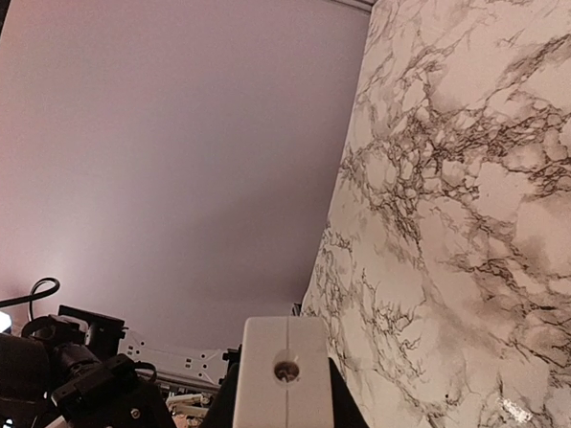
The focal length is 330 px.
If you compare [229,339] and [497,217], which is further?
[229,339]

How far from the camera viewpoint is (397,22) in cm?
44.8

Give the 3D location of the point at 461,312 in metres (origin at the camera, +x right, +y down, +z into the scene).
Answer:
(0.136, 0.076, 0.223)

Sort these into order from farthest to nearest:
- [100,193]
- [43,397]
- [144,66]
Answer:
[100,193] > [144,66] > [43,397]

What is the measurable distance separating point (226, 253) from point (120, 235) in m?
0.25

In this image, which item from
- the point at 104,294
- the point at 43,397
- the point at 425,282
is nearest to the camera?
the point at 43,397

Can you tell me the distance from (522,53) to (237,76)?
1.880 feet

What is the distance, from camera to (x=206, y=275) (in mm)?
730

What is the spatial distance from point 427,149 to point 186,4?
618 mm

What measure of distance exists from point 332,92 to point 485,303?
22.60 inches

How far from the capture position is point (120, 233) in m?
0.69

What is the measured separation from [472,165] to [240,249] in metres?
0.56

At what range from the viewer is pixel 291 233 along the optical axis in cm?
72.3

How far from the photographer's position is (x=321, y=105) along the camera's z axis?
676mm

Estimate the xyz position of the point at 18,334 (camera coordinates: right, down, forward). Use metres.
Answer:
(-0.754, 0.349, 0.679)

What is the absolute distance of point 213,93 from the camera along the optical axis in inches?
25.83

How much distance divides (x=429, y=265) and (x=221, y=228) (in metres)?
0.51

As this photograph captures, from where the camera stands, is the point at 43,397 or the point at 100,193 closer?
the point at 43,397

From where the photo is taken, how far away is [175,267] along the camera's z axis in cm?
72.1

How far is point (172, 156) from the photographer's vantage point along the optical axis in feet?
2.21

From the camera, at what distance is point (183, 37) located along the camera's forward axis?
24.72 inches

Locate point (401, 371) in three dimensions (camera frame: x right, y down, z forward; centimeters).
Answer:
(11.2, 15.1, 27.9)

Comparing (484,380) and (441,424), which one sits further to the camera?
(441,424)
